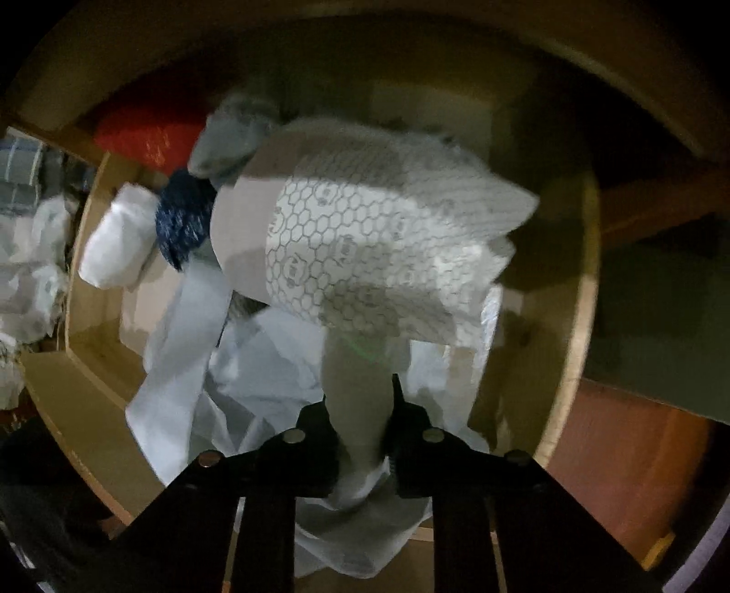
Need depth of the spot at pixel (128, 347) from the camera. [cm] 21 cm
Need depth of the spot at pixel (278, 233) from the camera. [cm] 10 cm
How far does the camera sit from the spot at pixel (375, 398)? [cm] 9 cm
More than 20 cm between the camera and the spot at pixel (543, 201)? No
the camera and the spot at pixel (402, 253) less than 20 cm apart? Yes
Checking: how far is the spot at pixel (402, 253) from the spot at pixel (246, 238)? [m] 0.06 m
